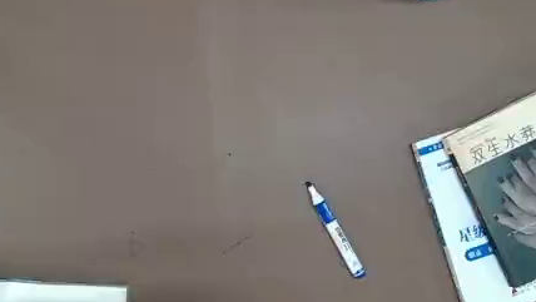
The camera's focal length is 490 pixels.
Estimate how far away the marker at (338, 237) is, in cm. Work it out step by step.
Physical size ≈ 13.8 cm
Opposite edges: (308, 182), (361, 277)
Size in the image = √((361 − 308)² + (277 − 182)²) = 109 px
Distance = focal length × physical size ÷ size in the image = 490 × 13.8 ÷ 109 = 62.0 cm
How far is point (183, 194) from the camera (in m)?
0.614
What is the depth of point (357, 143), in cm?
61.9
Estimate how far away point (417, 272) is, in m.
0.619
